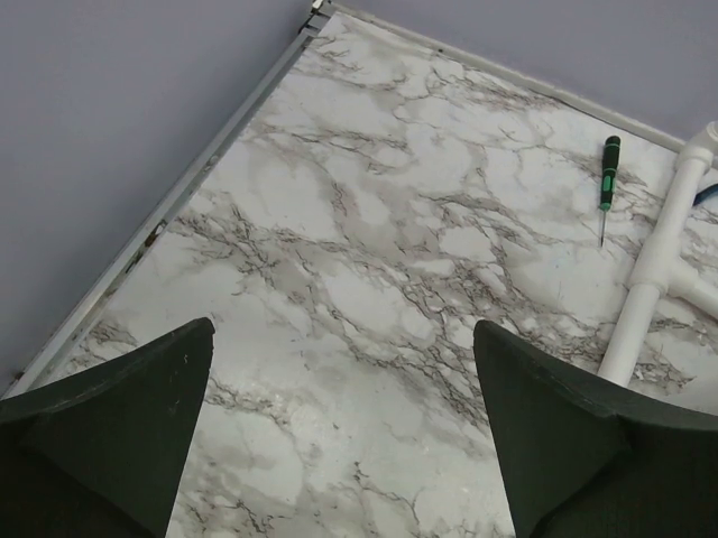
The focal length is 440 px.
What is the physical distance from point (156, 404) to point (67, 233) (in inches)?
12.62

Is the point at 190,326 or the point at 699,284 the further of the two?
the point at 699,284

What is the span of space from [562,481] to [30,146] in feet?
1.19

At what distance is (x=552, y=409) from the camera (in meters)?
0.09

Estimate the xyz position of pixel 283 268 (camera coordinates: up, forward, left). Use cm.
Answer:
(0.5, 41.1, 7.4)

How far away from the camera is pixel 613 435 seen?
0.221ft

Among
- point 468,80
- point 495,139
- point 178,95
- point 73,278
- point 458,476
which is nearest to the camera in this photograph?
point 458,476

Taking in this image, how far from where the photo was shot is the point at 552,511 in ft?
0.29

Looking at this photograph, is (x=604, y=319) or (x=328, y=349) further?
(x=604, y=319)

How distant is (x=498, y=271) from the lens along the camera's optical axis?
17.23 inches

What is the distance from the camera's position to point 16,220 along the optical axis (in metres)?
0.31

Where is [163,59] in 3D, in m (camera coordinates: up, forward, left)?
(0.186, 0.378, 0.173)

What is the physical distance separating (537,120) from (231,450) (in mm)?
493

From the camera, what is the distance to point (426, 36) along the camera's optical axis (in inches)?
22.85

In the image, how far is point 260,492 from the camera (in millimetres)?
332

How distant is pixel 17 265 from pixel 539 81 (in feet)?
1.95

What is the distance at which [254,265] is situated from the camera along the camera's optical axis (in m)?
0.41

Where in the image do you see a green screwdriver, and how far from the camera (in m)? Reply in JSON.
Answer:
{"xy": [609, 168], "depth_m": 0.500}
